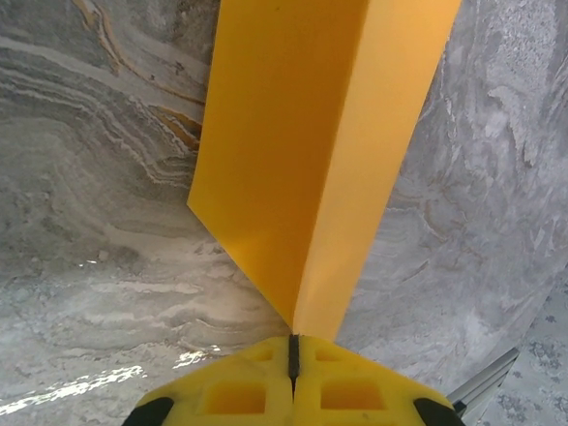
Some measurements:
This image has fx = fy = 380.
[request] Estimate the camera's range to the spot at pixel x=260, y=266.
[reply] 88 mm
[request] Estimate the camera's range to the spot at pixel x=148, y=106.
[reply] 88 mm
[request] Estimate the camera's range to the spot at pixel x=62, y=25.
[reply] 72 mm
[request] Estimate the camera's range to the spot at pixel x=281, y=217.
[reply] 81 mm
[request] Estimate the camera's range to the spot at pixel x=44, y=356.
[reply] 99 mm
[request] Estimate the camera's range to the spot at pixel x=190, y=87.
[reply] 92 mm
